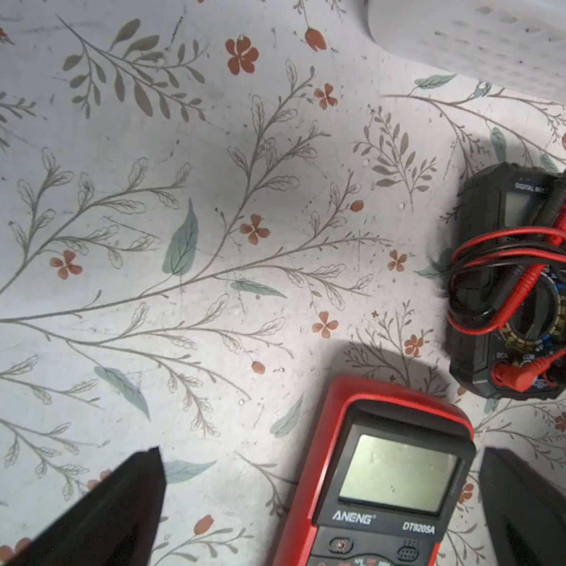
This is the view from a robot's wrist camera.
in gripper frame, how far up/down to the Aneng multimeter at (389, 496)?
The TCP, moving up or down in the gripper's own frame to center on the Aneng multimeter at (389, 496), needs to go 9.0 centimetres down.
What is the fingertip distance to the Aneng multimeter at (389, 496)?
From the fingertips, the distance to the Aneng multimeter at (389, 496) comes to 10.9 centimetres.
